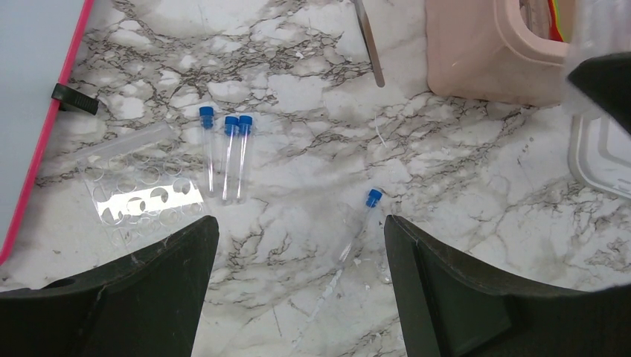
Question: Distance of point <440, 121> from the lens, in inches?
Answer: 14.4 inches

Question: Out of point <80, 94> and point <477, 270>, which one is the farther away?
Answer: point <80, 94>

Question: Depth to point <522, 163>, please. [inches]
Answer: 15.1 inches

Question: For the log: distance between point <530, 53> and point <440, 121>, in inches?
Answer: 5.6 inches

